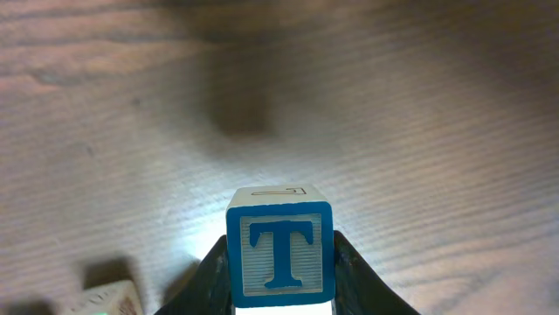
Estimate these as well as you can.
Guess how far the spot at [42, 278] is from the lens. (in metres) Round it. Leave out the unit.
0.16

Tell me if the spot at [429, 292] is nearer to the camera than 0.14 m.
No.

From the camera, how far is the spot at [125, 248], in metres? Round it. Leave out the unit.
0.17

